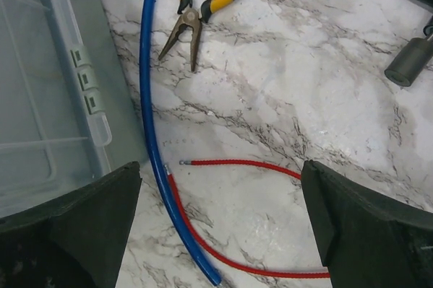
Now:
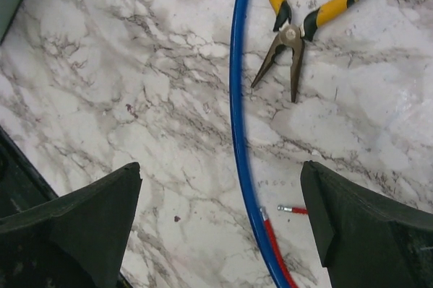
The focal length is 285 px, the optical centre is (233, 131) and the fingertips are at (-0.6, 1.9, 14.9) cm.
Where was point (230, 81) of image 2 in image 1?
[141, 54]
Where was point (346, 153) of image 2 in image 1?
[234, 112]
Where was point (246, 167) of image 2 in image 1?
[153, 129]
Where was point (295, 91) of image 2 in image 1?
[194, 63]
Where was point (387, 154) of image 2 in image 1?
[262, 111]
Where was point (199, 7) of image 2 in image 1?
out of view
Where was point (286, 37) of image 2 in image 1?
[187, 18]
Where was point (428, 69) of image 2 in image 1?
[287, 48]
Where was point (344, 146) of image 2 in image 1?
[232, 106]
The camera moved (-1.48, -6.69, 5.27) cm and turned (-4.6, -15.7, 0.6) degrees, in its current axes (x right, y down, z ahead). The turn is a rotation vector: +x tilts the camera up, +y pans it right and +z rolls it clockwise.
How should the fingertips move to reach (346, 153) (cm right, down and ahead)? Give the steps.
Same point in image 1: (234, 112)
Lens distortion: small
Without the rotation = (234, 112) rotated by (4.6, 15.7, -0.6) degrees = (314, 87)
Disparity in y = 87 − 153 = -66 px
Pixels from centre = 87 − 131 = -44 px
Depth = (focal length × move down − pixels from centre × move ahead) / disparity = (285 × (-6.69) − (-44) × 5.27) / (-66) = (-1906.65 − (-231.88)) / (-66) = -1674.77 / (-66) = 25.4 cm
Right of the camera = (x − centre x) × depth / focal length = (346 − 233) × 25.4 / 285 = 10.1 cm
Down from the camera = (y − centre y) × depth / focal length = (153 − 131) × 25.4 / 285 = 2.0 cm
From the fingertips = (right, down, depth) − fingertips = (10.1, 2.0, 25.4) − (-0.6, 1.9, 14.9) = (10.7, 0.1, 10.5) cm
Between the fingers? no
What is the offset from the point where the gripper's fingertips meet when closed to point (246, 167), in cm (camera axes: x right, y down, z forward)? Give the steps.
Same point in image 1: (153, 129)
Lens distortion: small
Without the rotation = (153, 129) rotated by (4.6, 15.7, -0.6) degrees = (233, 107)
Disparity in y = 107 − 167 = -60 px
Pixels from centre = 107 − 131 = -24 px
Depth = (focal length × move down − pixels from centre × move ahead) / disparity = (285 × (-6.69) − (-24) × 5.27) / (-60) = (-1906.65 − (-126.48)) / (-60) = -1780.17 / (-60) = 29.7 cm
Right of the camera = (x − centre x) × depth / focal length = (246 − 233) × 29.7 / 285 = 1.4 cm
Down from the camera = (y − centre y) × depth / focal length = (167 − 131) × 29.7 / 285 = 3.8 cm
From the fingertips = (right, down, depth) − fingertips = (1.4, 3.8, 29.7) − (-0.6, 1.9, 14.9) = (2.0, 1.9, 14.8) cm
Between the fingers? no
